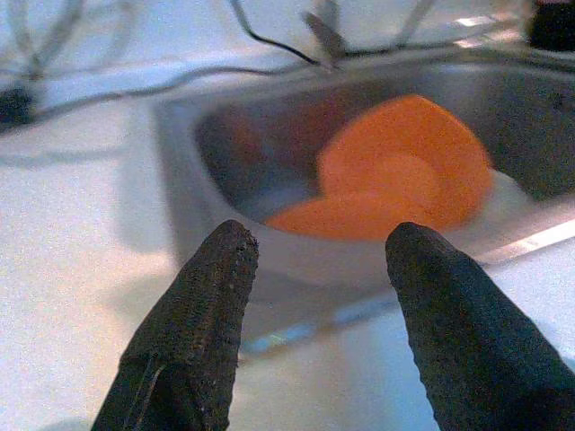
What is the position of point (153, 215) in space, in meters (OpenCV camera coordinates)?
(-0.089, -0.001, 0.233)

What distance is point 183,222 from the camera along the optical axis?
22.3 cm

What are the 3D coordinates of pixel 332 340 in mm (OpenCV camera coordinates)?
(16, 48, 141)

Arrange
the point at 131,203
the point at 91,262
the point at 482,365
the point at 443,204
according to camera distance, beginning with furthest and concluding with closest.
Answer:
the point at 443,204 > the point at 131,203 > the point at 91,262 > the point at 482,365

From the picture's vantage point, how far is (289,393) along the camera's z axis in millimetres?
125

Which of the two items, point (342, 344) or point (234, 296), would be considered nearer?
point (234, 296)

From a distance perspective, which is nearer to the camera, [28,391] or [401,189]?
[28,391]

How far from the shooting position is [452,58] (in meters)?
0.553

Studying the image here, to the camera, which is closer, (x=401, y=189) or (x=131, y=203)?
(x=131, y=203)

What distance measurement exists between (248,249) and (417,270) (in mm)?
42

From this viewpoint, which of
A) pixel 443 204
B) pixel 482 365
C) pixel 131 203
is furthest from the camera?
pixel 443 204

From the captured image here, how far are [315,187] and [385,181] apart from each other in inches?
4.18

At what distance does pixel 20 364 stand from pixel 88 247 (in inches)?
3.01

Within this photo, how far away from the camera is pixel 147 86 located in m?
0.485

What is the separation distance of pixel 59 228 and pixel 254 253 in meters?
0.182

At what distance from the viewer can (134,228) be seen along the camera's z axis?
0.726 ft

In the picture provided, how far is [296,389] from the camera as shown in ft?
0.414

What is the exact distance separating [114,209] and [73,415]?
14.7cm

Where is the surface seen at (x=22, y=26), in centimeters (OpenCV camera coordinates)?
(-30.6, -21.8, 40.8)

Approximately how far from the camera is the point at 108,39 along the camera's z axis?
450mm

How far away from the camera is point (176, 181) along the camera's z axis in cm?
27.3

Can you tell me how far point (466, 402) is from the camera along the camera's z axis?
63 millimetres

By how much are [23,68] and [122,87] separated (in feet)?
0.349
